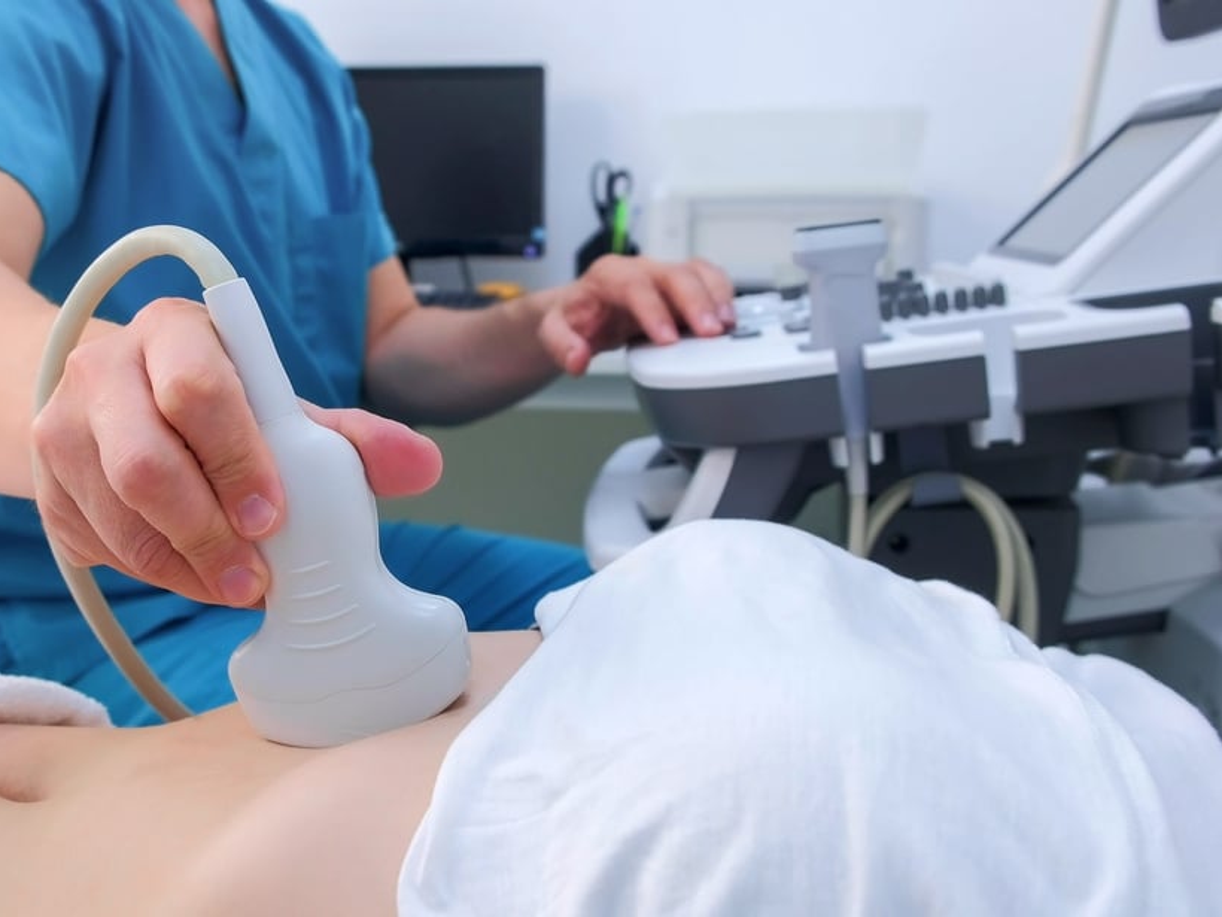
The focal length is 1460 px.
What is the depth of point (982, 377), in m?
1.018
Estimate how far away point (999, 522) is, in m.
1.093
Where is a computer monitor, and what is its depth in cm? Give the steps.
Location: (458, 157)
Edge pixels: (412, 67), (510, 255)
Size in the image = √((510 − 412)² + (255 − 67)²) = 212 px
Actual size ≈ 30.7 cm
Depth = focal length × actual size ÷ size in the image = 1460 × 30.7 ÷ 212 = 211.4 cm
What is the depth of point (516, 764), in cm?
77.5
